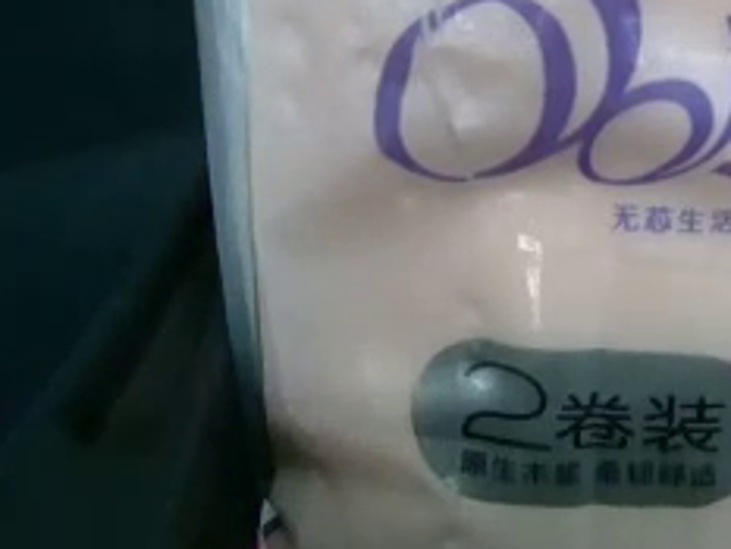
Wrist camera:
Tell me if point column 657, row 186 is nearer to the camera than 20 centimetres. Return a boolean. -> True
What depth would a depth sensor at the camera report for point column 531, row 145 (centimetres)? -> 8.2 centimetres
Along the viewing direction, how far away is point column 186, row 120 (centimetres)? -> 41.6 centimetres
